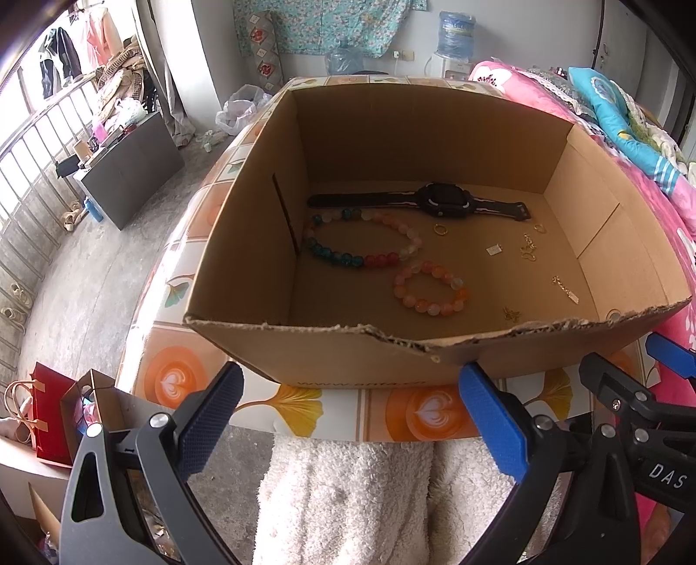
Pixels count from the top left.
(1) Which one is more distant from the lens: point (394, 494) or point (566, 325)?
Solution: Point (394, 494).
(2) Would you say point (168, 196) lies more than 200cm from where the camera is?
Solution: No.
(3) What's the z-distance of point (257, 385) from the camera in centimeters?
Solution: 17.0cm.
(4) Which has more distance from the camera: point (139, 211) or point (362, 397)?
Solution: Point (139, 211).
(5) Quick one: depth of point (155, 241) in centimeters?
Solution: 90.8cm.
(6) How far does point (139, 211) sit from point (257, 385) in centimeters?
Solution: 143.9cm.
